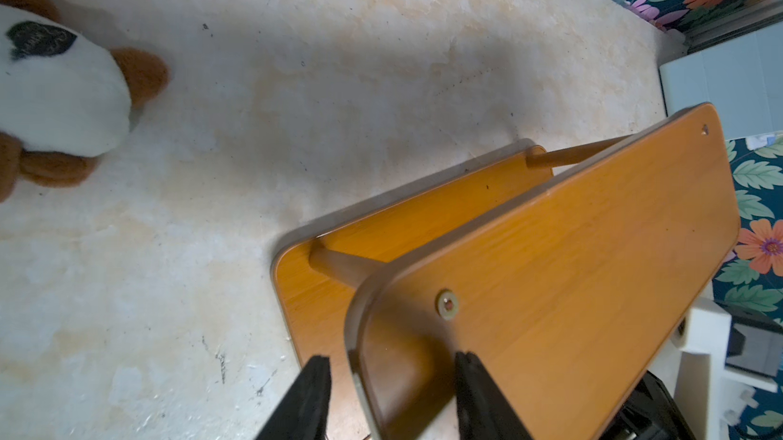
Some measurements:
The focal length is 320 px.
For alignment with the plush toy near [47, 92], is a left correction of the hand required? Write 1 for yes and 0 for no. 1
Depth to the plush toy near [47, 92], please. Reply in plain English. The camera sees the plush toy near [47, 92] at a depth of 13.9cm.
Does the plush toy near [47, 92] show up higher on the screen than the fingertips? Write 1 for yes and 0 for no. 1.
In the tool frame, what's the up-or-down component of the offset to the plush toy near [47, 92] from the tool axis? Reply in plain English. In the gripper's frame, the plush toy near [47, 92]'s up/down displacement from the approach line is 6.1cm up.
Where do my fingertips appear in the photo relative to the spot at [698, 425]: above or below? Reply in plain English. The fingertips appear above the spot at [698, 425] in the photo.
